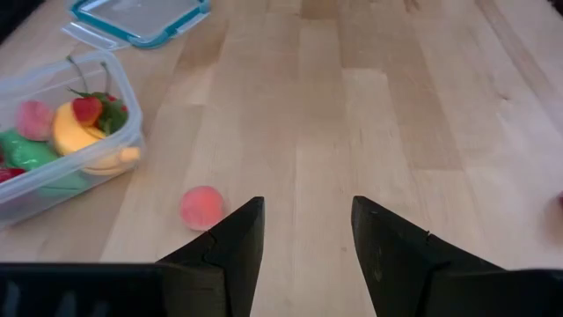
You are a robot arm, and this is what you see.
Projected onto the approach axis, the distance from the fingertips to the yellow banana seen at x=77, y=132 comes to 12.6 cm.
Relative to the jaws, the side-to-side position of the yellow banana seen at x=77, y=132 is 17.8 cm left.
